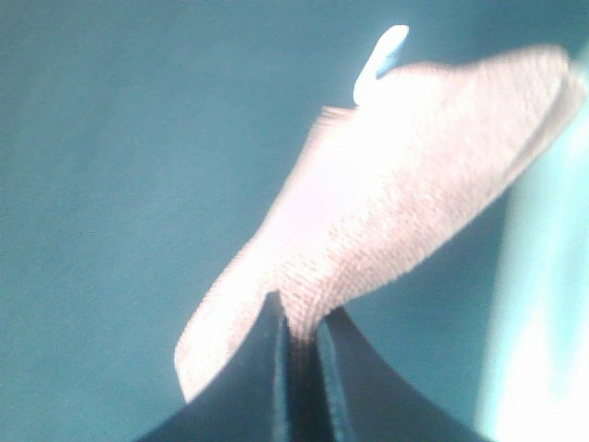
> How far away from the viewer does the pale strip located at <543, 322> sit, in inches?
The camera is 15.0 in from the pale strip located at <543, 322>.
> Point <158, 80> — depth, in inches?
Estimated at 20.0 in.
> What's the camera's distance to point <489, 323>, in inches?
15.4 in or so.
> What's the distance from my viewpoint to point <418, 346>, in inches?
It's 15.7 in away.
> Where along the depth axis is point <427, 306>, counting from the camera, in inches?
Approximately 15.9 in.
